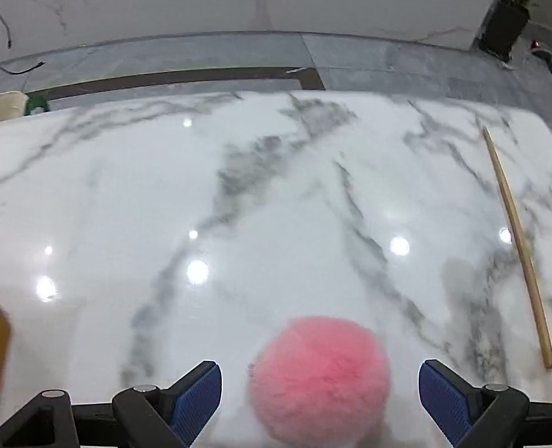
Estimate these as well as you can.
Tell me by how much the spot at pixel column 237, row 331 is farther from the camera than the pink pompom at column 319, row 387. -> About 5.7 cm further away.
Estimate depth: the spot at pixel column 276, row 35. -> Around 116.2 cm.
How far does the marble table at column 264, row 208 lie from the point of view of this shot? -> Somewhere near 26.3 cm.
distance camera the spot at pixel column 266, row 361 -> Around 17.1 cm.
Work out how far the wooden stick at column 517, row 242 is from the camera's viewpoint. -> The depth is 27.2 cm.
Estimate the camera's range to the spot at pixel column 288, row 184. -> That's 27.7 cm.
